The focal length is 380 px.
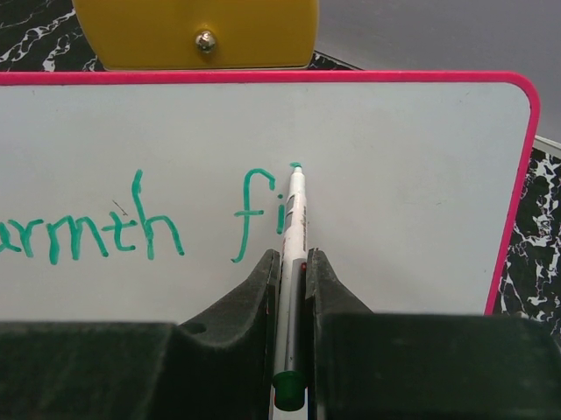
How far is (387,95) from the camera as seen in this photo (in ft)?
0.65

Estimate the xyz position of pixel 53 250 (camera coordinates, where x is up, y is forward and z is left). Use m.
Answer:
(-0.023, 0.222, 0.126)

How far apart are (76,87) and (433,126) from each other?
183 mm

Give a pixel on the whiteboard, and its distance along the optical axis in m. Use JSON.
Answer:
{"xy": [416, 175], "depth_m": 0.215}

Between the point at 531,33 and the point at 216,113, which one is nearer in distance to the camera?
the point at 216,113

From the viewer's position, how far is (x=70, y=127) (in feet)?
0.65

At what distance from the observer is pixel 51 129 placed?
0.647 ft

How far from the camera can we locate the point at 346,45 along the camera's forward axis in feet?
1.88

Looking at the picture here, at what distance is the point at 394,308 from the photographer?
0.25 metres

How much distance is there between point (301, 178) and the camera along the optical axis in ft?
0.69

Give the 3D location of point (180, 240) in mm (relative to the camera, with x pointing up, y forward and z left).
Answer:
(-17, 223, 57)

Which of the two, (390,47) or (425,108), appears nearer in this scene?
(425,108)

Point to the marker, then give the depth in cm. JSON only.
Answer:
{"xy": [294, 219], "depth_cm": 16.6}

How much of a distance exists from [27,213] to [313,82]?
0.545 ft

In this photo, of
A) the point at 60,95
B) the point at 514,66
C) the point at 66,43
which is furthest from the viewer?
the point at 66,43

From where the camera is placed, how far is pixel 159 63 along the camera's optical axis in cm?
40.8

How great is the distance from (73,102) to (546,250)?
1.577 ft

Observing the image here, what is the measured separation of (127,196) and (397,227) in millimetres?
155

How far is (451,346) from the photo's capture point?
0.03 metres
